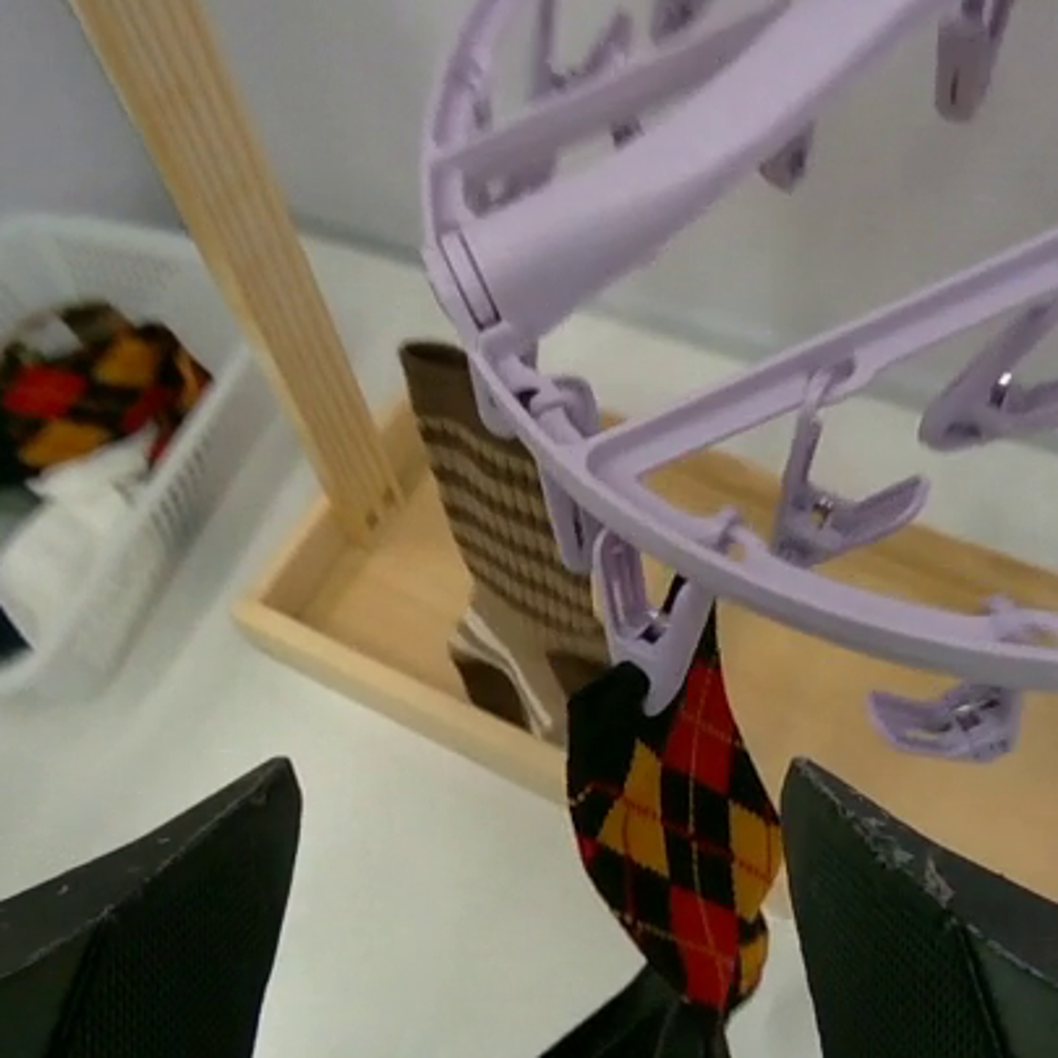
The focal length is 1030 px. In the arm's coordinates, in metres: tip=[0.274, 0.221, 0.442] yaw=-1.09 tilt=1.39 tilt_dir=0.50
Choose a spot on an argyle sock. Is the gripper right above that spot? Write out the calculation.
Argyle sock: pixel (675, 811)
Where the gripper would land: (607, 1022)
Gap right in the image: about 0.025 m
Gap up in the image: about 0.048 m
Image right, in the arm's axes = (cos(yaw), sin(yaw)) = (cos(-1.09), sin(-1.09)) = (0.462, -0.887)
Image up, in the arm's axes = (-sin(yaw), cos(yaw)) = (0.887, 0.462)
Move = gap right * image right + gap up * image up = 0.025 * (0.462, -0.887) + 0.048 * (0.887, 0.462) = (0.054, 0.000) m
New position = tip + move = (0.274, 0.221) + (0.054, 0.000) = (0.328, 0.221) m
Distance to move = sqrt(0.054^2 + 0.000^2) = 0.054 m
Lined up (within 0.02 m)? 0.054 >= 0.02, so no
